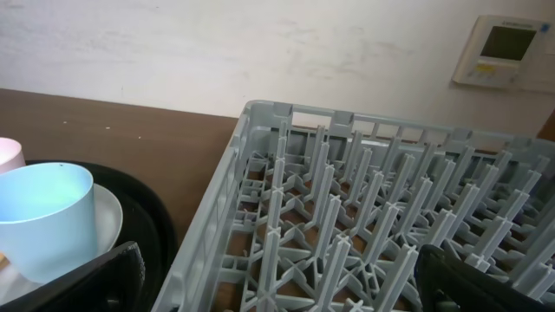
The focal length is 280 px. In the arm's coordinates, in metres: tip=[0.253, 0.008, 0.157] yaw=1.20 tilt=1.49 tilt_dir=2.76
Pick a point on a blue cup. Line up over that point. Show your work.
Blue cup: pixel (47, 196)
Where the gripper would land: below the picture
Offset right in the picture ≈ -0.200 m
Offset up in the picture ≈ 0.138 m
Picture right, in the arm's axes = (cos(yaw), sin(yaw)) = (cos(1.20), sin(1.20)) = (0.362, 0.932)
Picture up, in the arm's axes = (-sin(yaw), cos(yaw)) = (-0.932, 0.362)
Move = offset right * picture right + offset up * picture up = -0.200 * (0.362, 0.932) + 0.138 * (-0.932, 0.362) = (-0.201, -0.136) m
Target = tip + move = (0.253, 0.008) + (-0.201, -0.136) = (0.052, -0.128) m
Length of the move = sqrt((-0.201)^2 + (-0.136)^2) = 0.243 m
Lined up before the move (within 0.02 m)? 0.243 >= 0.02, so no
